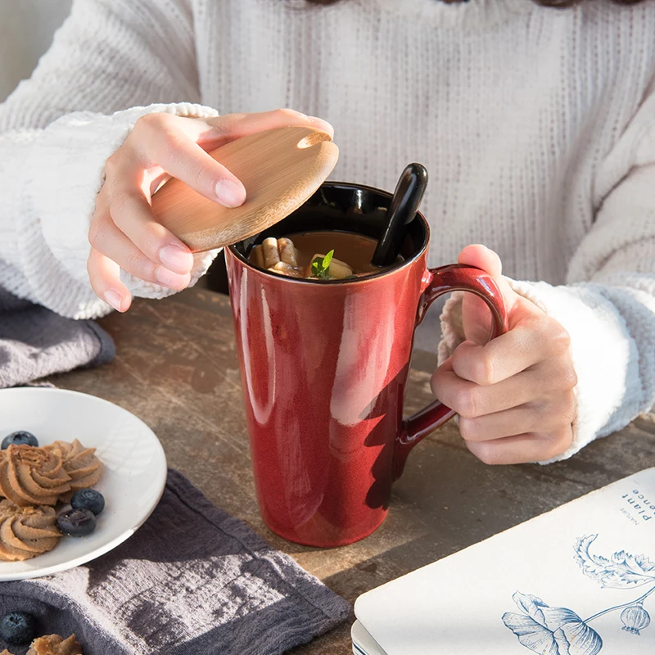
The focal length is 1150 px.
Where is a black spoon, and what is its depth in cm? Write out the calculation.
Position in the image: (400, 214)
Edge pixels: (381, 265), (419, 164)
Size in pixels = sqrt((419 - 381)**2 + (265 - 164)**2) = 108 px
True size ~ 4.7 cm
Depth = focal length * true size / size in pixels = 1150 * 4.7 / 108 = 50.0 cm
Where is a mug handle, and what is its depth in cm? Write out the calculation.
Position in the image: (431, 293)
Edge pixels: (396, 478), (475, 267)
Size in pixels = sqrt((475 - 396)**2 + (478 - 267)**2) = 225 px
True size ~ 10.2 cm
Depth = focal length * true size / size in pixels = 1150 * 10.2 / 225 = 52.1 cm
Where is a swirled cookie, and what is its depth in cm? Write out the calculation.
Position in the image: (77, 465)
Edge pixels: (65, 441), (88, 487)
Size in pixels = sqrt((88 - 65)**2 + (487 - 441)**2) = 51 px
True size ~ 2.5 cm
Depth = focal length * true size / size in pixels = 1150 * 2.5 / 51 = 56.4 cm
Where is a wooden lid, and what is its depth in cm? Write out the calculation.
Position in the image: (262, 179)
Edge pixels: (170, 230), (332, 143)
Size in pixels = sqrt((332 - 170)**2 + (230 - 143)**2) = 184 px
True size ~ 7.7 cm
Depth = focal length * true size / size in pixels = 1150 * 7.7 / 184 = 48.1 cm
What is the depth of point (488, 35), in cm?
81.3
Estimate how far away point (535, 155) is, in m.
0.834
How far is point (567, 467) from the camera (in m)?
0.602
